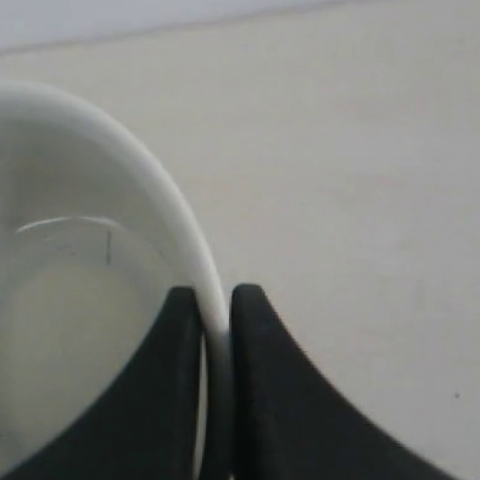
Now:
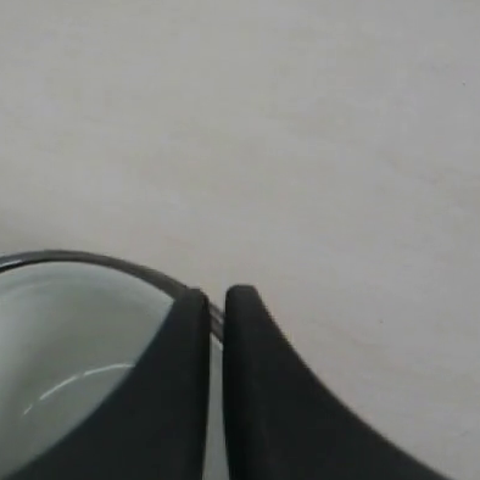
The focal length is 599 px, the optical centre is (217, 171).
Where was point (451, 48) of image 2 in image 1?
[411, 417]
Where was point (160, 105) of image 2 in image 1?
out of view
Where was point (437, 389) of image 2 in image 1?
out of view
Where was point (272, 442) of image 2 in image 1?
on the gripper
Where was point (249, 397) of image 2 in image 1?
on the gripper
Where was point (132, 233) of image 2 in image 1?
out of view
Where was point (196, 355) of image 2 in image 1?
on the gripper
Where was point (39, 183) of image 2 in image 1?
out of view
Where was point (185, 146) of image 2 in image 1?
out of view
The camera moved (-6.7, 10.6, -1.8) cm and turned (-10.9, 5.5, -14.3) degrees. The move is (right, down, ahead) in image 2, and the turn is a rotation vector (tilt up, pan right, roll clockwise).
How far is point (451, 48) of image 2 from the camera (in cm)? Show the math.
Same point in image 1: (411, 417)
Lens distortion: small
With the camera's turn undone = (411, 417) rotated by (10.9, -5.5, 14.3) degrees = (293, 319)
Disparity in y = 319 − 48 = 271 px
Pixels from centre = 319 − 171 = 148 px
Depth = (focal length × move down − pixels from centre × move ahead) / disparity = (599 × 10.6 − 148 × (-1.8)) / 271 = (6349.4 − (-266.4)) / 271 = 6615.8 / 271 = 24.4 cm
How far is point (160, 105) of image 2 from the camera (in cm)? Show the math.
Same point in image 1: out of view, so can't triangulate
Depth by eye ≈ 26.7 cm
